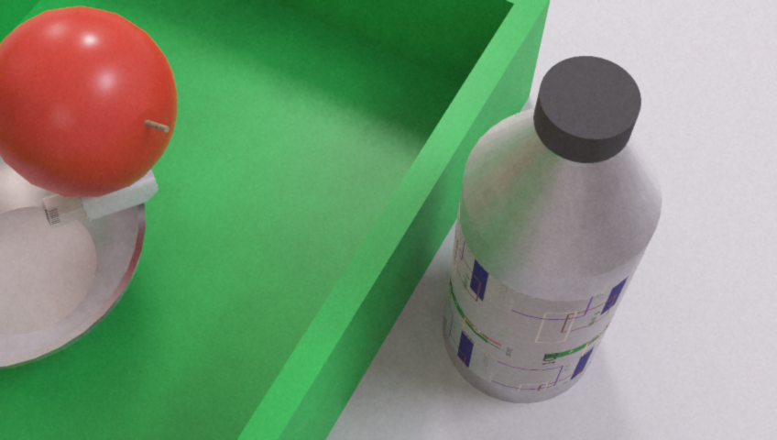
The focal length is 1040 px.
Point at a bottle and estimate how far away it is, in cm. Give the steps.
Pixel: (549, 234)
Opposite edges: (461, 186), (636, 269)
Apparent size = sqrt((636 - 461)^2 + (269 - 186)^2) = 194 px
Real size ≈ 6.5 cm
Depth = focal length * real size / apparent size = 1040 * 6.5 / 194 = 34.8 cm
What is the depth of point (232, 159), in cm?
49.7
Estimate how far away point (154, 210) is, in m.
0.48
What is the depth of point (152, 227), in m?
0.48
